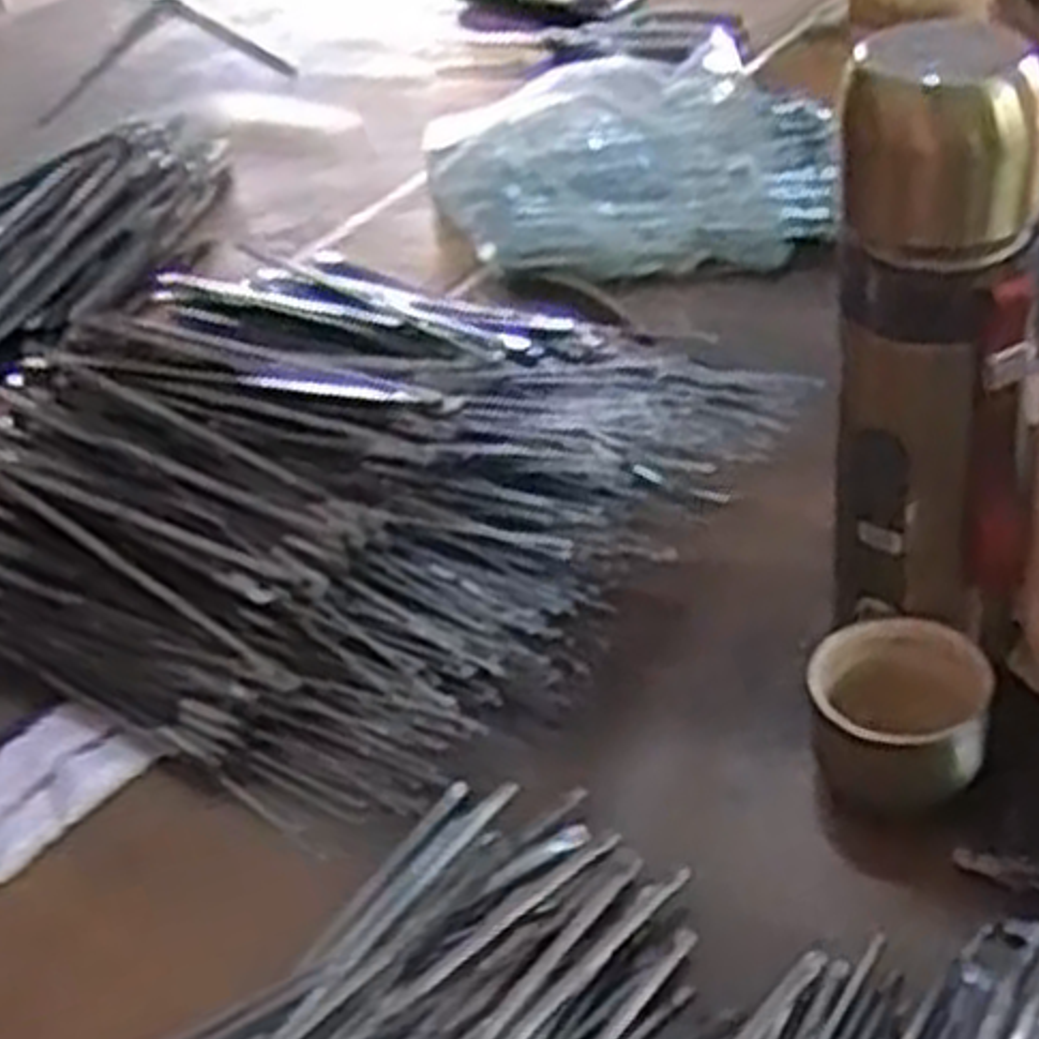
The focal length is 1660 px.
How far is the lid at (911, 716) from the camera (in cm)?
60.1
